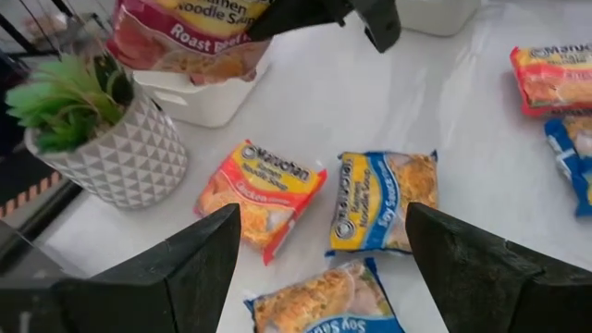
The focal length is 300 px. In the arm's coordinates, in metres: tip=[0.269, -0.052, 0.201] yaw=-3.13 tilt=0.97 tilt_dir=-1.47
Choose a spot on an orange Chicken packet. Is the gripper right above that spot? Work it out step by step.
Orange Chicken packet: pixel (262, 193)
Where the gripper would land: (338, 312)
Gap right in the picture ~ -0.078 m
Gap up in the picture ~ 0.128 m
Picture right, in the arm's axes = (cos(yaw), sin(yaw)) = (cos(-3.13), sin(-3.13)) = (-1.000, -0.012)
Picture up, in the arm's axes = (-sin(yaw), cos(yaw)) = (0.012, -1.000)
Move = gap right * picture right + gap up * picture up = -0.078 * (-1.000, -0.012) + 0.128 * (0.012, -1.000) = (0.080, -0.127) m
Target = tip + move = (0.269, -0.052) + (0.080, -0.127) = (0.349, -0.179) m
Length of the move = sqrt(0.080**2 + (-0.127)**2) = 0.150 m
Lined up (within 0.02 m)? 0.150 >= 0.02, so no
